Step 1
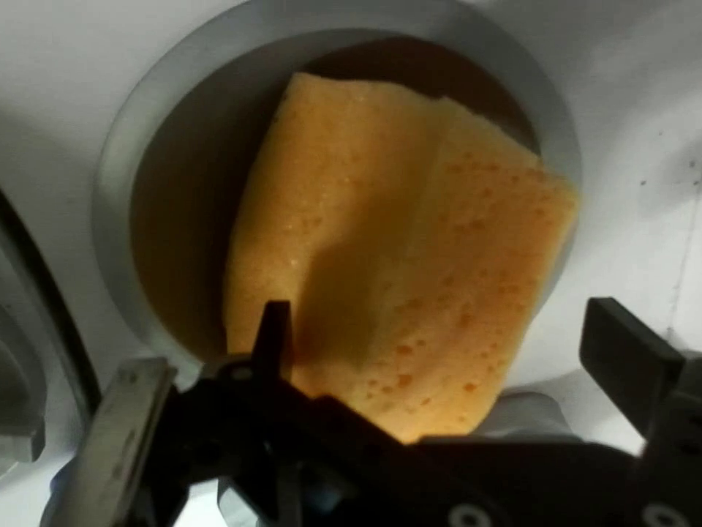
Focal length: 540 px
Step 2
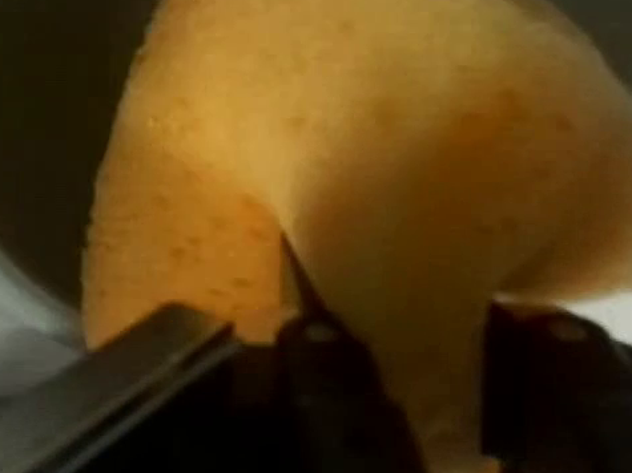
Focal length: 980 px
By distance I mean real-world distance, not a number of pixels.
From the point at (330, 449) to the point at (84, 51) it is twelve centimetres.
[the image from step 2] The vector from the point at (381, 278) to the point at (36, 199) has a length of ten centimetres.
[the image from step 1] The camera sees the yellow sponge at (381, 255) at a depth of fourteen centimetres.
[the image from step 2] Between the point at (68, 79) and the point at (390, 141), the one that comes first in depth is the point at (390, 141).
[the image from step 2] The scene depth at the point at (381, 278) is fourteen centimetres.
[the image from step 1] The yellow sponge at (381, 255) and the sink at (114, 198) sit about nine centimetres from each other.
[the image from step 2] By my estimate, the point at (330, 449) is ten centimetres from the camera.
